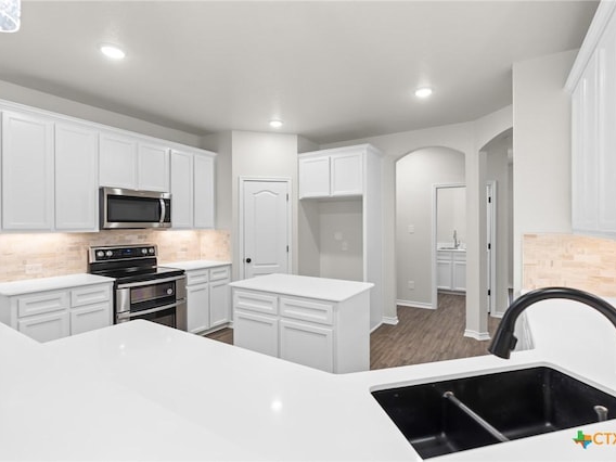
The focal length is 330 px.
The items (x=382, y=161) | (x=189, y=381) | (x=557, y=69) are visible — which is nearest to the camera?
(x=189, y=381)

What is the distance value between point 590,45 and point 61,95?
13.9 ft

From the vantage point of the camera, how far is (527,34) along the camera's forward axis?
218 cm

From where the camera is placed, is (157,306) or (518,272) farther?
(157,306)

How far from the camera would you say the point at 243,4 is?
1.96 m

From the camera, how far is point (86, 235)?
365 cm

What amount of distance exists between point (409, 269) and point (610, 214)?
175 inches

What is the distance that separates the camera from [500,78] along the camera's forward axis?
2862mm

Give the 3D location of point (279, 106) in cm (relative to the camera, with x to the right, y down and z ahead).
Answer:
(-31, -134, 364)

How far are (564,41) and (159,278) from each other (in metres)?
4.14

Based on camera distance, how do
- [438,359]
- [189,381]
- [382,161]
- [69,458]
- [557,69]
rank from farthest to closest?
[382,161] → [438,359] → [557,69] → [189,381] → [69,458]

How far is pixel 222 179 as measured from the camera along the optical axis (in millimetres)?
4651

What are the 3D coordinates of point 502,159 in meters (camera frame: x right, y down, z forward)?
(3.02, -1.10, 5.10)

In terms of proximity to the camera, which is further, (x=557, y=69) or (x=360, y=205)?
(x=360, y=205)

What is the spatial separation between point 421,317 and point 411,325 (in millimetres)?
511

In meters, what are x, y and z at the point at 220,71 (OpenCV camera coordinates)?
(-0.72, -1.33, 2.82)

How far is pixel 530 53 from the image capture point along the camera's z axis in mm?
2419

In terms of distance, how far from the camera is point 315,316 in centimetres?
249

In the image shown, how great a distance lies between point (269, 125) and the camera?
430cm

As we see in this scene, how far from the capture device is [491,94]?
321 centimetres

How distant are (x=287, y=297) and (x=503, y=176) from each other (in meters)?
4.28

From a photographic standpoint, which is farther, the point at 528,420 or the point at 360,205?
the point at 360,205

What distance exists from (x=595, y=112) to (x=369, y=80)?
1757mm
